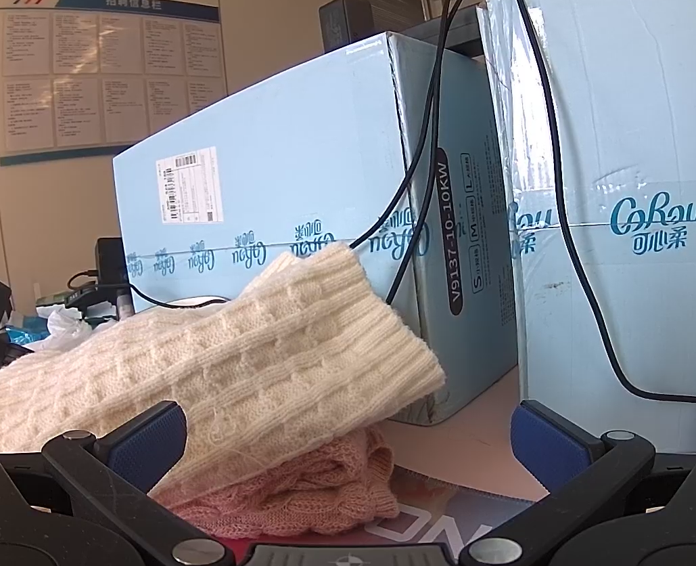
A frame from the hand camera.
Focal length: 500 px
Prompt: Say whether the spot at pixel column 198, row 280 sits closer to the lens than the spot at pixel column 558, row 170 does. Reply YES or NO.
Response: NO

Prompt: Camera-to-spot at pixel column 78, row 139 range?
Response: About 189.3 cm

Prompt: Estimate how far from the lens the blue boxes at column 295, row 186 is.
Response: About 40.6 cm

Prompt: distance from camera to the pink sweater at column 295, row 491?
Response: About 24.1 cm

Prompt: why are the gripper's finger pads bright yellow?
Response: they're not yellow, they're dark blue

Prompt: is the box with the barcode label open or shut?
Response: taped shut

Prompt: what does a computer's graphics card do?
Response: it handles drawing images and video so they can be shown on the screen.

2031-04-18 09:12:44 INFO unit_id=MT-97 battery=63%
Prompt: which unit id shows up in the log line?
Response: the unit id in the log line is MT-97.

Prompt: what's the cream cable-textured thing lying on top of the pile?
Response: it's a knitted garment, probably a sweater.

